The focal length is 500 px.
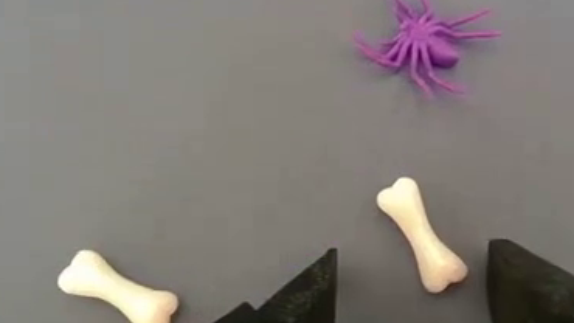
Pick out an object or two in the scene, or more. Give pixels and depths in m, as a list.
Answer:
- white bone [421, 233]: 0.103 m

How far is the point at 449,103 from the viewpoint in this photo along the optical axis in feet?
0.38

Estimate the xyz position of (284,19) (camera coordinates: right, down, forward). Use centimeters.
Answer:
(0.0, -3.6, 13.0)

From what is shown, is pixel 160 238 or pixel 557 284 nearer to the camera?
pixel 557 284

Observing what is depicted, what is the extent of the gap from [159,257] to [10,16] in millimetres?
77

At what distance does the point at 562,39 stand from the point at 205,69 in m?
0.09

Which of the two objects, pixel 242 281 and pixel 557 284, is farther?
pixel 242 281

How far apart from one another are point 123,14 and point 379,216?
0.08 meters

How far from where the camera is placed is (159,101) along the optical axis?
0.13 metres

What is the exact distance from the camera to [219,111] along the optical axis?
4.86 inches

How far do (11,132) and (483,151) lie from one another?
0.366 feet

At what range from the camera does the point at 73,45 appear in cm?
13.5

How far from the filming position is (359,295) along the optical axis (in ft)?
0.34

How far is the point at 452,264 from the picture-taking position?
101 mm

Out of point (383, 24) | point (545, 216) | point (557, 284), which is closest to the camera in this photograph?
point (557, 284)

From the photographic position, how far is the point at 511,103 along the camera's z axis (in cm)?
11.4

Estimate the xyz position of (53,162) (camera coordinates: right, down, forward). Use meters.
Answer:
(-0.054, 0.000, 0.125)

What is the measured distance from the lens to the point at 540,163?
10.8cm
